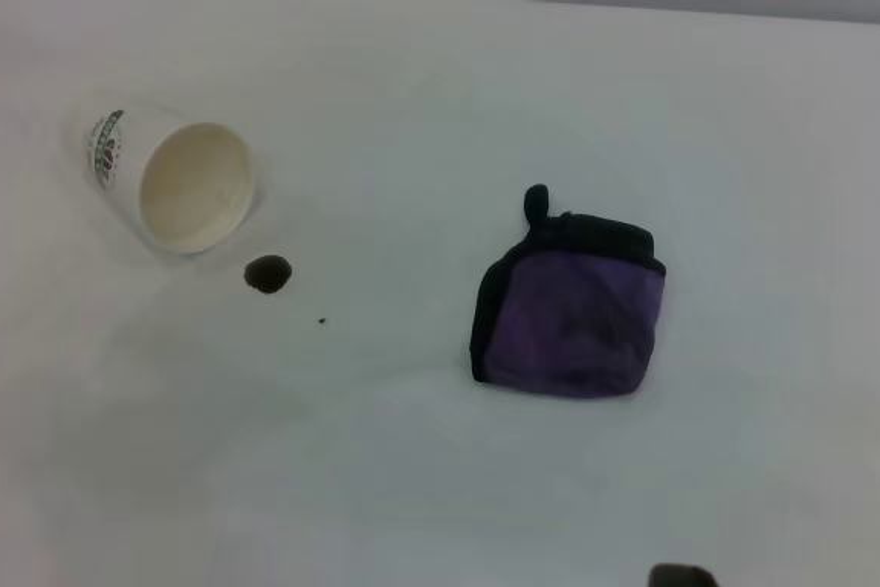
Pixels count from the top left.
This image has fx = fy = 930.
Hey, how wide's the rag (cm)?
11.2
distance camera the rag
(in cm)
56.0
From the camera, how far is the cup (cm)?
61.6
